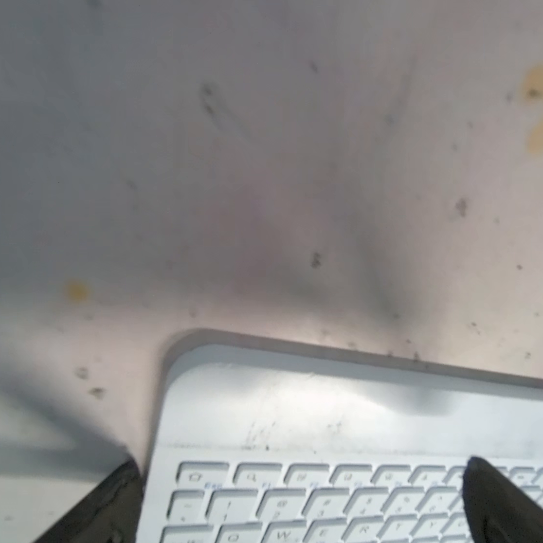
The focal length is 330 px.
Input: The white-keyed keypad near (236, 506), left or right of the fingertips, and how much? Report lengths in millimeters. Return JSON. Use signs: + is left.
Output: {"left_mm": 22}
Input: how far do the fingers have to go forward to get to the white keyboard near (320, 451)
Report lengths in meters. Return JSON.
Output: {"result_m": 0.008}
